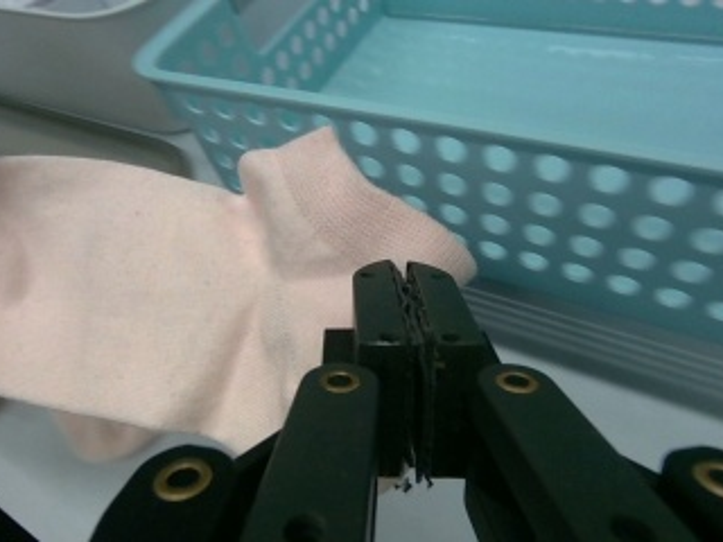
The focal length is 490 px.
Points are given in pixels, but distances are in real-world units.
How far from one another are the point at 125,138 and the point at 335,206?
0.244 metres

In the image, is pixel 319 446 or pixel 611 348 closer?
pixel 319 446

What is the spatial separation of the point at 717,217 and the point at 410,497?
120 mm

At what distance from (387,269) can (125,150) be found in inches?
10.05

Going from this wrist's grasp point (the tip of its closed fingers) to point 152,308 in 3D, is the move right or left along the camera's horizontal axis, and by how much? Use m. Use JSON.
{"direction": "left", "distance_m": 0.060}

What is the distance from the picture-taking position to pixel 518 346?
0.183 metres

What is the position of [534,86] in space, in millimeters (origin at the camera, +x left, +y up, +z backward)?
(-94, 101, -268)

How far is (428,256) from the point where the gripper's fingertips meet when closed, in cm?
1.4

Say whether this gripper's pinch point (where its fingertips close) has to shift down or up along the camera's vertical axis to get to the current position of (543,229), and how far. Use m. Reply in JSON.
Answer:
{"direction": "up", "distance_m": 0.022}

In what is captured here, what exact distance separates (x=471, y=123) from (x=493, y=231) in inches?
1.86

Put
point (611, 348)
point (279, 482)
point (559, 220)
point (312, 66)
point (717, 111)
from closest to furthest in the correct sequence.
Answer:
point (279, 482)
point (559, 220)
point (611, 348)
point (717, 111)
point (312, 66)

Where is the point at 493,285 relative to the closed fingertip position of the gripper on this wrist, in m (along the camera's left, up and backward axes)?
(-0.046, 0.003, -0.087)

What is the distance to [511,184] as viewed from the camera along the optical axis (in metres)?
0.150

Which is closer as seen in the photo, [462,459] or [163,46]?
[462,459]

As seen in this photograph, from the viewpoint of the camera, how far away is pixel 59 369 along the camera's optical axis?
0.407 feet

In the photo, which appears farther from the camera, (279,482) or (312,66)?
(312,66)

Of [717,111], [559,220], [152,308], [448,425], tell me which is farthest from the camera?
[717,111]

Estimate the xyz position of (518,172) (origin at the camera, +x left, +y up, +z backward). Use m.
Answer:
(-0.046, 0.029, -0.146)

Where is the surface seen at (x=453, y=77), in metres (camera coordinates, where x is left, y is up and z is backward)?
(-0.053, 0.112, -0.284)

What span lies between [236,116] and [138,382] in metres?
0.110

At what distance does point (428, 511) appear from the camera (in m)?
0.155

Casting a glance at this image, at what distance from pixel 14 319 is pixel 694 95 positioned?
303 mm

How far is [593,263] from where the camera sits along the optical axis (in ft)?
0.535

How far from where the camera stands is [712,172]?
11.7 centimetres

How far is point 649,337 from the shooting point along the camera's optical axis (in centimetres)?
17.7

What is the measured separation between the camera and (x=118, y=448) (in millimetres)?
181

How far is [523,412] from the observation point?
64 mm
